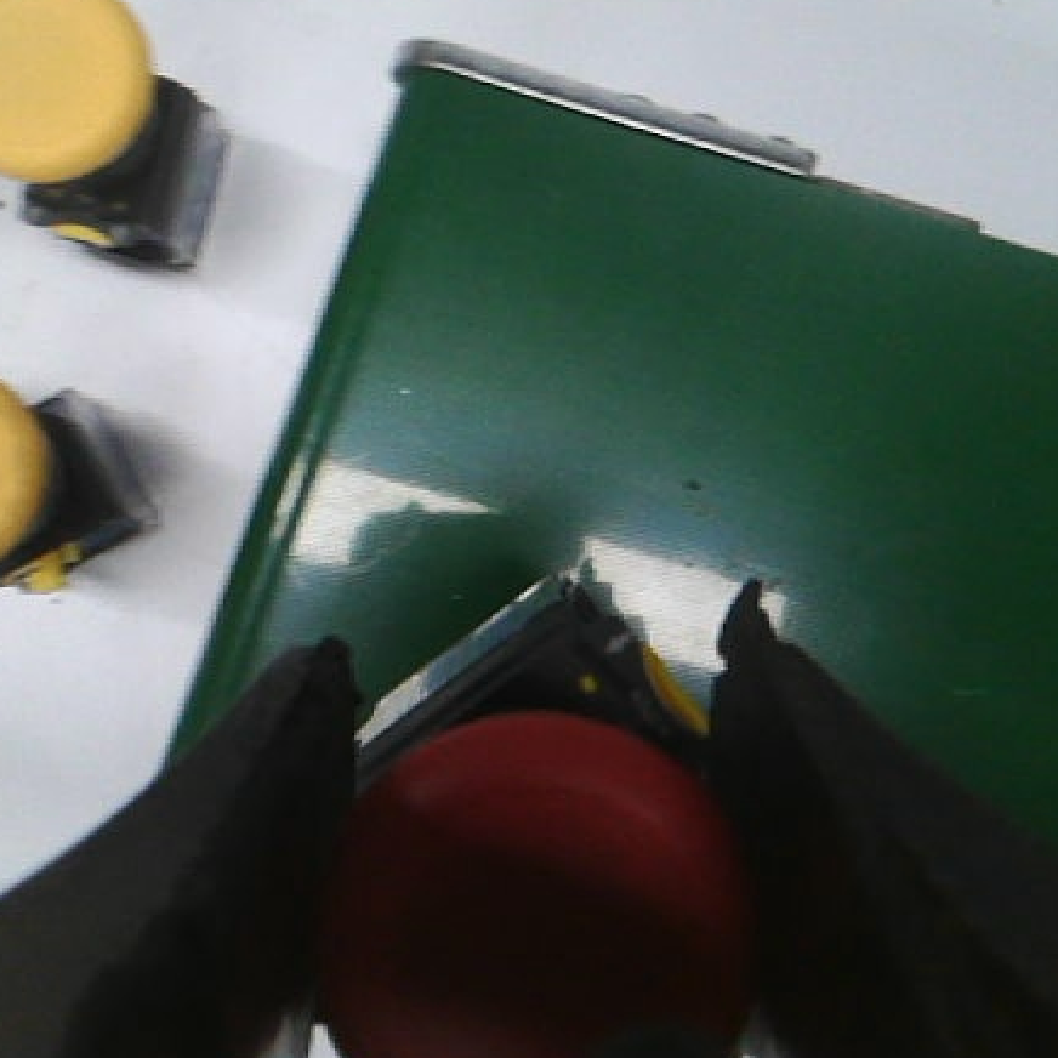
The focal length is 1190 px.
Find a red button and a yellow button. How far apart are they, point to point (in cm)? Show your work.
Red button: pixel (539, 894), depth ≈ 9.9 cm
Yellow button: pixel (44, 76), depth ≈ 21.2 cm
Difference in the image plane ≈ 13.4 cm
Depth difference = 21.2 − 9.9 = 11.3 cm
Straight-line distance = √(difference in the image plane² + depth difference²) = √(13.4² + 11.3²) = 17.5 cm
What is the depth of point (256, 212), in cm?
28.5
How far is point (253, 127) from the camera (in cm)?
28.7
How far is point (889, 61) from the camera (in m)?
0.294
